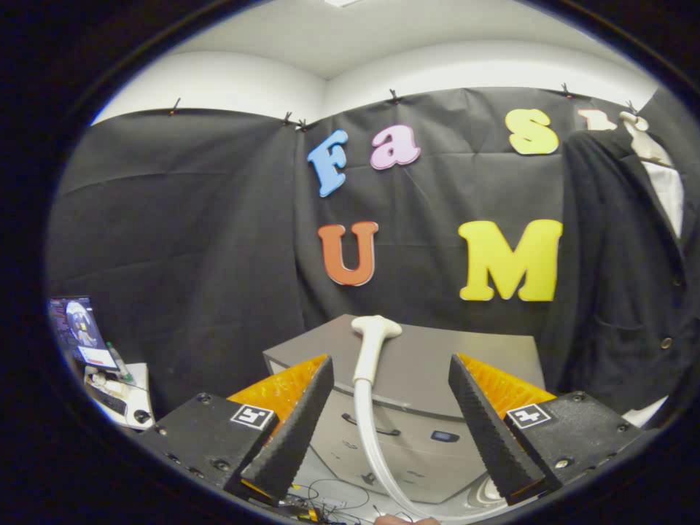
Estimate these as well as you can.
Tell me how far into the scene the steamer wand at (368, 358) sits, measured from the camera. Reply in plain English. -> 358 mm or so.
Depth estimate for the spot at (230, 132), please. Reply in plain English. -> Approximately 779 mm.
Distance of the steamer wand at (368, 358) relative to the spot at (550, 134)? Reply in plain English. -> approx 990 mm
Let me know the depth of the spot at (550, 134). Reply in plain English. -> Roughly 474 mm.
dist the spot at (380, 327) to the spot at (428, 117)? Reply in plain English. -> roughly 896 mm
How far does the camera sit from the spot at (485, 415)? Reply in plain English. -> The camera is 66 mm from the spot at (485, 415).
